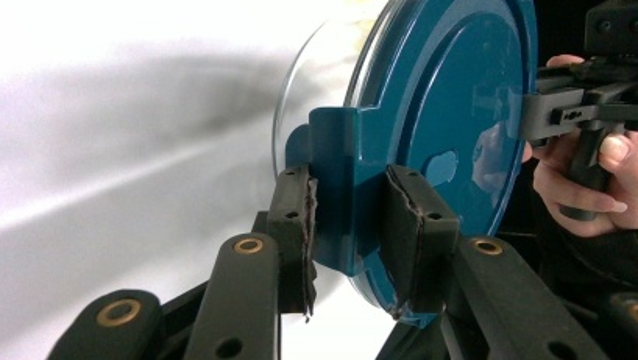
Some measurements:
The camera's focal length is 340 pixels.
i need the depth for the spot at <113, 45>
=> About 0.16 metres.
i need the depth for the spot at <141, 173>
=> About 0.15 metres.
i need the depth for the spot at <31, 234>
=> About 0.12 metres.
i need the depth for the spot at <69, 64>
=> About 0.14 metres.
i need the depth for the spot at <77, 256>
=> About 0.13 metres.
